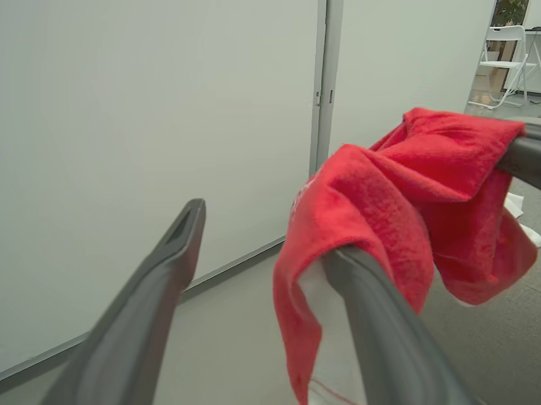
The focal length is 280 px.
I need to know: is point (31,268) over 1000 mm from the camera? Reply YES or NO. NO.
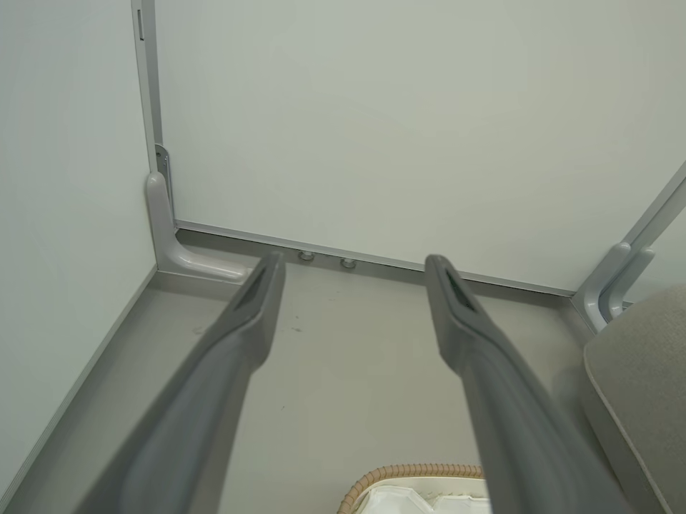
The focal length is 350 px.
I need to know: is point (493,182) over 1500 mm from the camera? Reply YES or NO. NO.
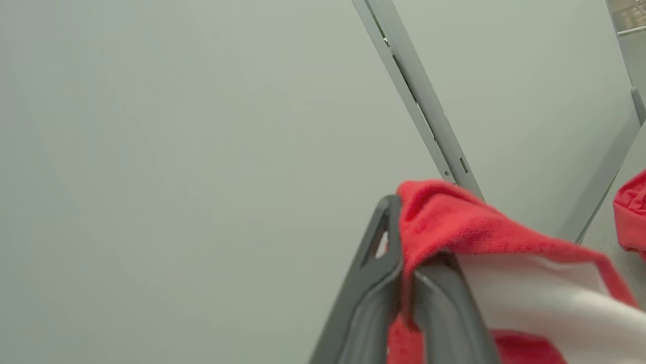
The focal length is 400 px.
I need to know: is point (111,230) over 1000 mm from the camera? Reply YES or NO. NO.
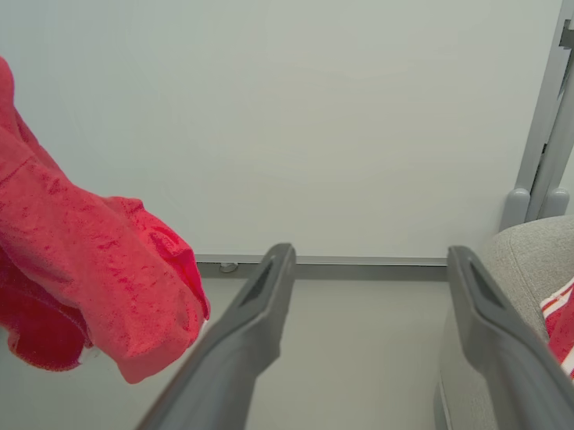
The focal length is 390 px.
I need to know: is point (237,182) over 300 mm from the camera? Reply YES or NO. YES.
